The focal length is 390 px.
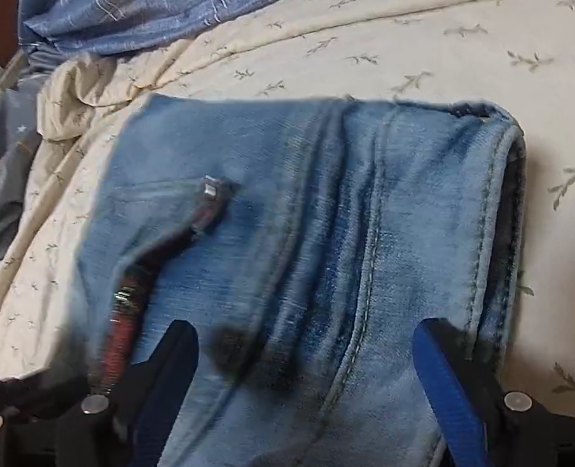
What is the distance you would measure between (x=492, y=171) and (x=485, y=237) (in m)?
0.020

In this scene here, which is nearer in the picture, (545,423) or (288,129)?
(545,423)

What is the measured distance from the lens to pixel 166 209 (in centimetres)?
16.2

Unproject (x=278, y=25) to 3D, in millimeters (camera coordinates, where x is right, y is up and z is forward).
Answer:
(-10, 190, 321)

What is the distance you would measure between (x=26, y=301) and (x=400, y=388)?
40.4cm

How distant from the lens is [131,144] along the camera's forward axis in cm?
21.2

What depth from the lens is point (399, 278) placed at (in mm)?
117

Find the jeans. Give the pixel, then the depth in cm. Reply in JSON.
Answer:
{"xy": [327, 218], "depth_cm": 13.0}

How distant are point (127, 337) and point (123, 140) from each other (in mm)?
132

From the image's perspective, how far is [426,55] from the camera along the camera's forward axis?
0.200m

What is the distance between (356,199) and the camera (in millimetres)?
129

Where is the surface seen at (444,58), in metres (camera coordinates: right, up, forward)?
(0.088, 0.098, 0.191)

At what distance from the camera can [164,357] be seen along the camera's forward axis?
9.4cm

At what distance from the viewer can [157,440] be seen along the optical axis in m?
0.076

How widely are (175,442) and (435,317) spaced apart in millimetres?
98

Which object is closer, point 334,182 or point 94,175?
point 334,182

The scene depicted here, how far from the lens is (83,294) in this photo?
0.608 ft

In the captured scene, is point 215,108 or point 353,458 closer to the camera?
point 353,458
